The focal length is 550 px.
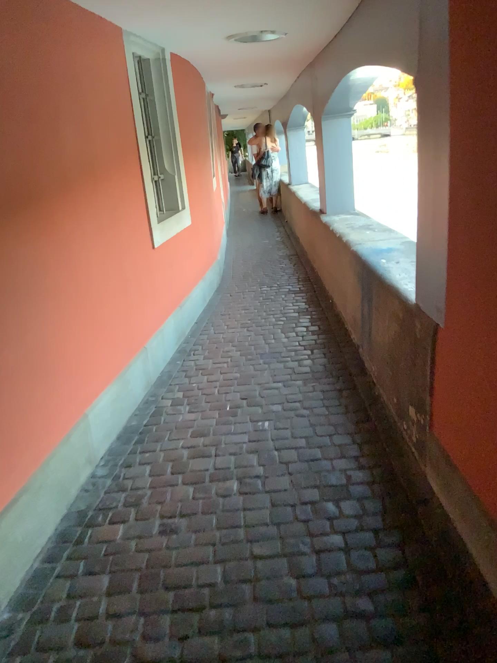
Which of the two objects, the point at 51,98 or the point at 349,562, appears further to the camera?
the point at 51,98

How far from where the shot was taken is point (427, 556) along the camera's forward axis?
177cm

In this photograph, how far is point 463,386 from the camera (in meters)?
1.76

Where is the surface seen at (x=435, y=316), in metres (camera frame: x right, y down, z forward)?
(0.70, -0.03, 2.05)

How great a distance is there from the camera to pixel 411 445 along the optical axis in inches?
91.3

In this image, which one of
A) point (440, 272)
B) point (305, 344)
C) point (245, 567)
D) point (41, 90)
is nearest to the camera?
point (245, 567)

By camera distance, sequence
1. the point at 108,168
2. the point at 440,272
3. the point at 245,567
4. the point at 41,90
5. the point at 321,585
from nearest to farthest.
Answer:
the point at 321,585 < the point at 245,567 < the point at 440,272 < the point at 41,90 < the point at 108,168

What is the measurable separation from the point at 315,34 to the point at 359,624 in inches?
135

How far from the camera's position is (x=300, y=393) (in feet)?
9.84

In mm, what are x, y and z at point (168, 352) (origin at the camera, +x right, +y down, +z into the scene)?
(-534, 189, 3715)

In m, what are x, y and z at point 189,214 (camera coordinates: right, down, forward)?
(-0.46, -0.87, 4.38)

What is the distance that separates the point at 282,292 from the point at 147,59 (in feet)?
7.09

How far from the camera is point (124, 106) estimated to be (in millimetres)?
3080

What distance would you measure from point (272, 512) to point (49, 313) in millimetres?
1148

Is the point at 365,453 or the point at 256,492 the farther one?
the point at 365,453

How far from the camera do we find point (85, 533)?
2.07 metres

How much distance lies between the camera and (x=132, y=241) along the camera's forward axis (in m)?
3.13

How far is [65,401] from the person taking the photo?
2.24 m

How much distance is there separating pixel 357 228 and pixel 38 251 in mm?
2649

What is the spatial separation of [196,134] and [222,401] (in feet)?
9.03

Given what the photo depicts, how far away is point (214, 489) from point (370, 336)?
1.29m

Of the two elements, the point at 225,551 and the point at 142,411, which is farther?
the point at 142,411

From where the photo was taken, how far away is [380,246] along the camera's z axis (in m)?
3.27
